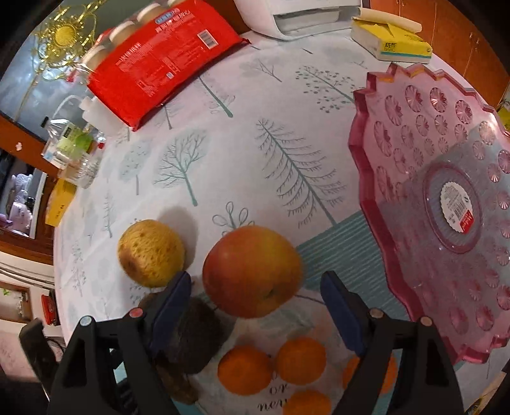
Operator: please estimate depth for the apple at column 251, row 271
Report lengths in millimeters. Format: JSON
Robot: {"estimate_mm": 110}
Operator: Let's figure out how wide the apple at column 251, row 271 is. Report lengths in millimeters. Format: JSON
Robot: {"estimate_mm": 64}
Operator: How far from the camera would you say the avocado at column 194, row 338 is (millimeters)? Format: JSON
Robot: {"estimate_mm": 127}
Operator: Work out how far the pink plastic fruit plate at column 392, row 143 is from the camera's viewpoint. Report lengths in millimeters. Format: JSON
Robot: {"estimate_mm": 125}
